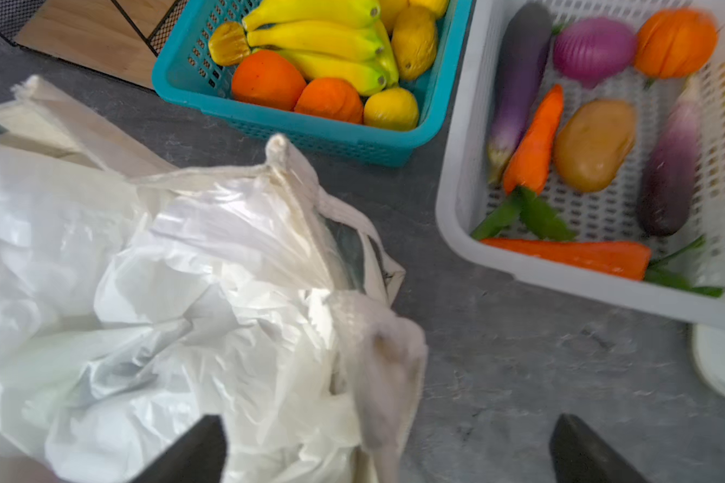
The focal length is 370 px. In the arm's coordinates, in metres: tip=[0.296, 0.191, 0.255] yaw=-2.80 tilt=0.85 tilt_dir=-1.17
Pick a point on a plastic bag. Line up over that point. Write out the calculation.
Plastic bag: at (95, 297)
Spot straight below the gripper: (403, 398)
Error right in the image: about -0.137 m
Error up in the image: about 0.047 m
Image right, in the arm's axes = (cos(yaw), sin(yaw)) = (cos(-2.80), sin(-2.80)) = (-0.942, -0.335)
Image up, in the arm's axes = (-sin(yaw), cos(yaw)) = (0.335, -0.942)
Move = error right * image right + error up * image up = -0.137 * (-0.942, -0.335) + 0.047 * (0.335, -0.942) = (0.145, 0.002) m
Goal = tip + move = (0.296, 0.191) + (0.145, 0.002) = (0.441, 0.193) m
Distance to move = sqrt(0.145^2 + 0.002^2) = 0.145 m
Lined up before moving (within 0.02 m)? 0.145 >= 0.02, so no
